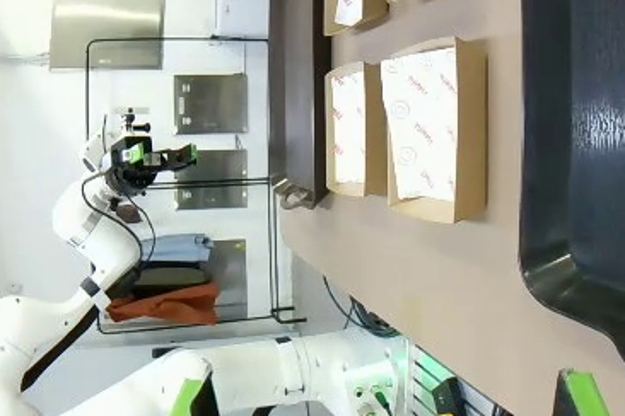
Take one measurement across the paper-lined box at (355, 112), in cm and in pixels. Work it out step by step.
Physical size ≈ 14.6 cm
Edge pixels: (354, 63), (357, 195)
Apparent size = √((357 - 354)² + (195 - 63)²) = 132 px
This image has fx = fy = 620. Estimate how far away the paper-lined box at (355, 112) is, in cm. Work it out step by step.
Distance = focal length × physical size / apparent size = 620 × 14.6 / 132 = 68.6 cm
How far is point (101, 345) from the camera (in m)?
3.97
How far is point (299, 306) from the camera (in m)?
4.36
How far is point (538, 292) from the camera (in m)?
0.37
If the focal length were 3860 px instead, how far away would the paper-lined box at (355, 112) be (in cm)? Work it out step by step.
Distance = focal length × physical size / apparent size = 3860 × 14.6 / 132 = 426.9 cm
